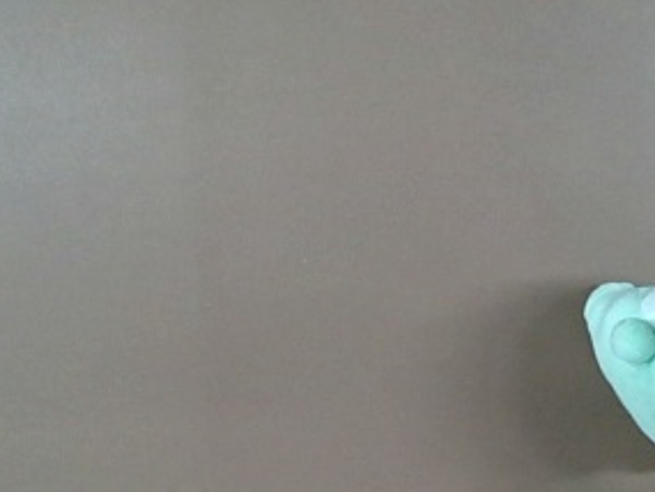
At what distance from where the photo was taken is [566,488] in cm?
58.2

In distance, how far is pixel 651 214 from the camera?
0.573 meters

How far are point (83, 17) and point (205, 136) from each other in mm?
106

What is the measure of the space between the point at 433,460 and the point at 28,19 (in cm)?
38.5

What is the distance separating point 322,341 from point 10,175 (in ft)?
0.748

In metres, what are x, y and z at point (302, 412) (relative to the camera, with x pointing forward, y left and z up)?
(0.585, 0.017, -0.111)

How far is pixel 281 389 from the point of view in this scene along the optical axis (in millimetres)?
584

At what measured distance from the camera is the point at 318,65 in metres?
0.574

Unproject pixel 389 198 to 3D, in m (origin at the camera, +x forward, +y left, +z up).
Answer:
(0.577, -0.040, 0.029)

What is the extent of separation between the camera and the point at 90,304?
0.585 metres

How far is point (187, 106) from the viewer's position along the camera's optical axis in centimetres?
57.8

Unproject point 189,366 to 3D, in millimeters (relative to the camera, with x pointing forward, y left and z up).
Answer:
(586, 91, -80)

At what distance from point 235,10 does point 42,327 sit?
24.0cm

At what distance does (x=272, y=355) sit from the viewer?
0.583 meters

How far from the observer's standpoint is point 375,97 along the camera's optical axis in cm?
57.4

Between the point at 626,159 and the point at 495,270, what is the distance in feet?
0.358

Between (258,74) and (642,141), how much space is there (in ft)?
0.815

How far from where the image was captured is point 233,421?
586 mm
